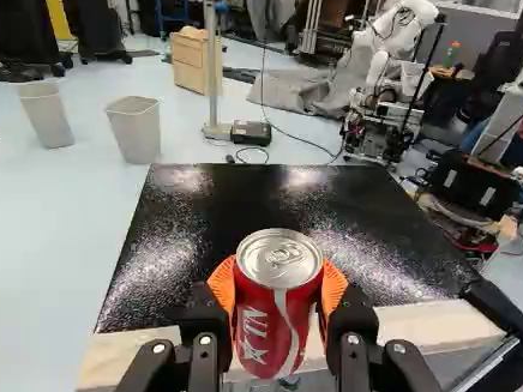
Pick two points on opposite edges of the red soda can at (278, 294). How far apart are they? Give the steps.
Real size ≈ 11.3 cm
Opposite edges: (278, 229), (278, 377)
Apparent size = 377 - 229 = 148 px
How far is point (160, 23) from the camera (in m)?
5.62
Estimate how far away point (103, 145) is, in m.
2.16
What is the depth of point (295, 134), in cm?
277.4
